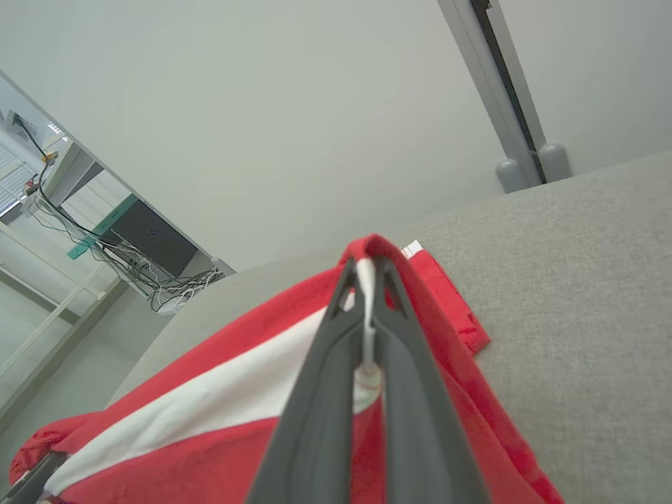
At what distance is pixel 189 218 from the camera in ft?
3.611

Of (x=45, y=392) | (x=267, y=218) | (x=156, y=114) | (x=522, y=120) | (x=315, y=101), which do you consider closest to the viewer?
(x=522, y=120)

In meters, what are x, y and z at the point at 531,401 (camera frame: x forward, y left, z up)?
(0.172, -0.104, -0.080)

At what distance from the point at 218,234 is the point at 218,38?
614mm

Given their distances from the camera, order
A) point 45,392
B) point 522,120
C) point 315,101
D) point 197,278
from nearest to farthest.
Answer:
point 522,120, point 315,101, point 197,278, point 45,392

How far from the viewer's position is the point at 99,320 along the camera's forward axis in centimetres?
259.5

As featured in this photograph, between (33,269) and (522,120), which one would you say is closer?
(522,120)

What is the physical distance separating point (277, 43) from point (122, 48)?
0.360 metres

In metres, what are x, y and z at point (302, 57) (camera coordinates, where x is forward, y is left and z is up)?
(0.575, 0.055, 0.325)

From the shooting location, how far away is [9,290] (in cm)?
235.7

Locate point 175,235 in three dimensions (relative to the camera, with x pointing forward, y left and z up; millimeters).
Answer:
(2347, 1033, 109)

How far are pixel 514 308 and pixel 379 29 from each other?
46.3 cm

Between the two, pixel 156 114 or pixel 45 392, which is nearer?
pixel 156 114

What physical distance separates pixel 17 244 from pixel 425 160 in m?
2.848

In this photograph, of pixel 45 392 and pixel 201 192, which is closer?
pixel 201 192

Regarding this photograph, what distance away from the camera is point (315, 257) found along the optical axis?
48.2cm

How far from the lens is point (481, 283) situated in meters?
0.252

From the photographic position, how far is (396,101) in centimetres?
56.3

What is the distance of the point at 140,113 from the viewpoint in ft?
2.735

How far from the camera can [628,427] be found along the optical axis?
0.139 m

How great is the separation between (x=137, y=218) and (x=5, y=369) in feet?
4.274

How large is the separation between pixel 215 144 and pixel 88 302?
7.893ft

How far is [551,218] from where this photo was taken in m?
0.261
